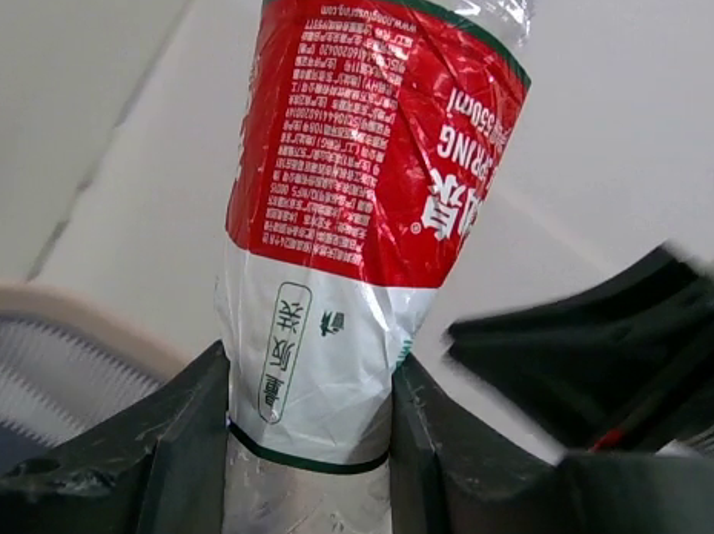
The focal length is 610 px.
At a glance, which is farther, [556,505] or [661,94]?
[661,94]

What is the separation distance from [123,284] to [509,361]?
0.58 meters

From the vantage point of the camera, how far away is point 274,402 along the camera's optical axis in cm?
11.8

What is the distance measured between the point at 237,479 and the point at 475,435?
0.193 feet

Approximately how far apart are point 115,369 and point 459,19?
0.40 m

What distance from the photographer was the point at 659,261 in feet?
0.99

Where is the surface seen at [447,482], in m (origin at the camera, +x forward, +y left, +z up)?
(0.068, -0.010, -0.024)

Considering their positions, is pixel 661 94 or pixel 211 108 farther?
pixel 211 108

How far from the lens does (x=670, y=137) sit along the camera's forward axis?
64.0 centimetres

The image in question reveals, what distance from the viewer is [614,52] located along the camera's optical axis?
2.077ft

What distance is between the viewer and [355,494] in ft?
0.41

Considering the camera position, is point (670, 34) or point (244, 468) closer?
point (244, 468)

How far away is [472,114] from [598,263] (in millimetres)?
604

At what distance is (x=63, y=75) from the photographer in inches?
21.96

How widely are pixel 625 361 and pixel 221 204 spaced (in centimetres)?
53.2

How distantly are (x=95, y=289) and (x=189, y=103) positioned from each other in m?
0.26

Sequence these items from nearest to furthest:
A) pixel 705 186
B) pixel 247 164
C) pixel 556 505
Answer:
pixel 556 505
pixel 247 164
pixel 705 186

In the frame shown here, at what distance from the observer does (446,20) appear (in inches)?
4.34

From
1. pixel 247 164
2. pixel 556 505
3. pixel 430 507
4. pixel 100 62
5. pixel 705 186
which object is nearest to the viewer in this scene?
pixel 556 505

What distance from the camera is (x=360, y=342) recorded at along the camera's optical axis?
117mm

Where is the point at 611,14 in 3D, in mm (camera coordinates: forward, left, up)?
(627, -258, 256)

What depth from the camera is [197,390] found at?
0.11 meters

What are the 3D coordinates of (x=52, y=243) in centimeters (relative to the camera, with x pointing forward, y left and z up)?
(74.8, 38.4, 3.0)
